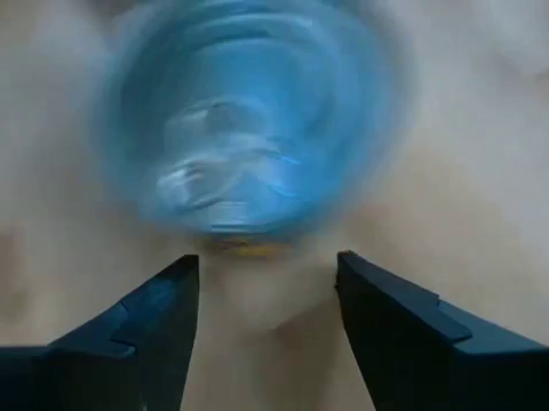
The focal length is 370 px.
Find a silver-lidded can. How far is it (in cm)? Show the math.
Position in the image: (247, 127)
Edges: (100, 121), (392, 121)
Size in the image = 392 − 100 = 292 px
True size ≈ 10.8 cm
Depth = focal length × true size ÷ size in the image = 370 × 10.8 ÷ 292 = 13.7 cm
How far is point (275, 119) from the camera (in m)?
0.13
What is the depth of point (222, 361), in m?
0.11
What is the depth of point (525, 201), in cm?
11.0
